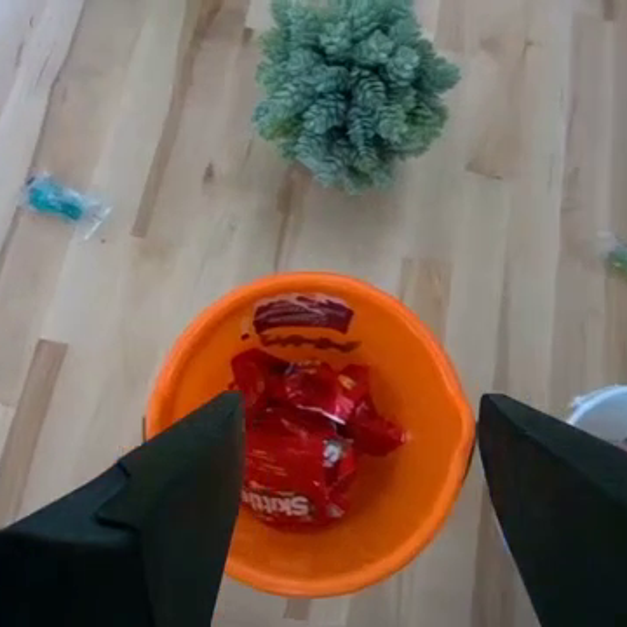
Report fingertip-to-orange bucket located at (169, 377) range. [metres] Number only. 0.202
